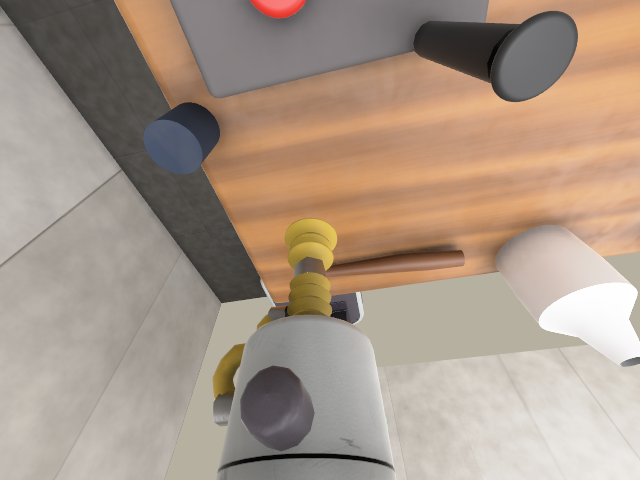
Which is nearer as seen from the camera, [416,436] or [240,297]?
[240,297]

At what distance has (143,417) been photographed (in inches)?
41.75

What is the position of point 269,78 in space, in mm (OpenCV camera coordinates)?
(-33, -105, 172)

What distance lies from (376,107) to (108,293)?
3.918ft

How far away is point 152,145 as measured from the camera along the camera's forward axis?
198 mm

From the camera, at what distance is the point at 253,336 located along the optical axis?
7.3 centimetres

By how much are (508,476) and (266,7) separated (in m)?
2.711

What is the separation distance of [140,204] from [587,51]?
4.812ft

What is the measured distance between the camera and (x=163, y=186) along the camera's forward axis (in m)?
1.216

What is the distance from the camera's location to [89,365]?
89.1 cm

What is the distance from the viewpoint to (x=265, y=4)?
13.0cm

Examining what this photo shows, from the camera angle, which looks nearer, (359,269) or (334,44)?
(334,44)

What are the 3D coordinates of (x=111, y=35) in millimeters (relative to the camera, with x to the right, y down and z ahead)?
(-681, -668, 859)

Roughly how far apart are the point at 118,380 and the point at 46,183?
2.404 feet

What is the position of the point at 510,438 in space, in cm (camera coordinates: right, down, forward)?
(139.0, 144.8, 191.8)

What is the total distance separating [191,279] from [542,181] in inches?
63.00

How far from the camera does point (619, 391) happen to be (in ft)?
6.535

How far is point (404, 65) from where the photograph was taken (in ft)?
0.690

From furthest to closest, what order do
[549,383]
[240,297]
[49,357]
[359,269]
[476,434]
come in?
[549,383], [476,434], [240,297], [49,357], [359,269]

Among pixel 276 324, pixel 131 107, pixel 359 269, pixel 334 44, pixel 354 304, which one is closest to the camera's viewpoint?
pixel 276 324

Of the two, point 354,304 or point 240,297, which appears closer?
point 354,304

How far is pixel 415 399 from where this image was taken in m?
2.221

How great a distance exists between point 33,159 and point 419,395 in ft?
9.002
